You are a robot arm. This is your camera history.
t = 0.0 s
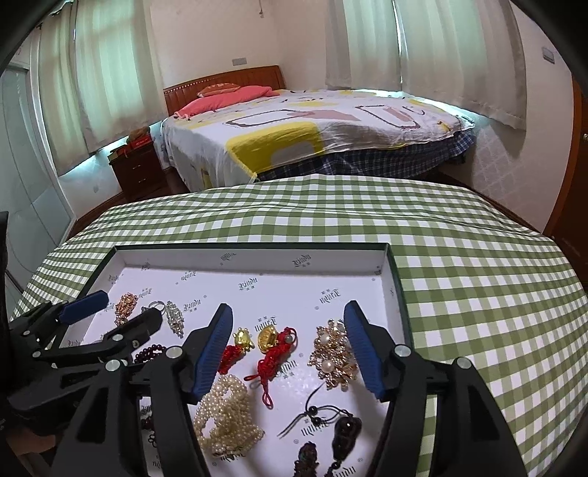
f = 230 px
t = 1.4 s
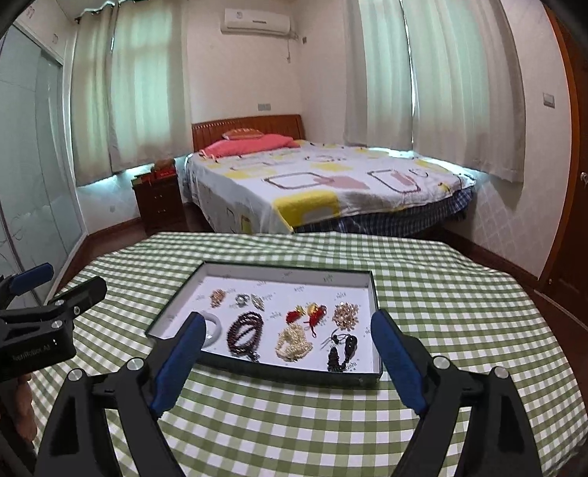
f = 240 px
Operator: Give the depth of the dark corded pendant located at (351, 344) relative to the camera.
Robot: 29 cm.
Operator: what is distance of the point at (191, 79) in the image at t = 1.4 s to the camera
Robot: 198 cm.
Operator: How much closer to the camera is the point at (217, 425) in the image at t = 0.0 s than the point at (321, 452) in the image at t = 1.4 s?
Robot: 6 cm.
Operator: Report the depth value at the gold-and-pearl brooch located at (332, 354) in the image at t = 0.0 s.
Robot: 14 cm.
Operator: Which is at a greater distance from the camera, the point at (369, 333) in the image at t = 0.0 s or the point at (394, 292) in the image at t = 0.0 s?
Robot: The point at (394, 292) in the image at t = 0.0 s.
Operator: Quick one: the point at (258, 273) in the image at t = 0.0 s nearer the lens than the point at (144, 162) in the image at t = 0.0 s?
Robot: Yes.
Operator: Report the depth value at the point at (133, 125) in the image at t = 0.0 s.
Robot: 154 cm.
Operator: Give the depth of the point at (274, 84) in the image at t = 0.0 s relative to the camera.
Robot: 210 cm.
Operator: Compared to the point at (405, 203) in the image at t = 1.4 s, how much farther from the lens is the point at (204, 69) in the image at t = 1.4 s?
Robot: 109 cm.
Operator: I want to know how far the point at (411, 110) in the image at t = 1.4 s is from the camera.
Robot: 149 cm.
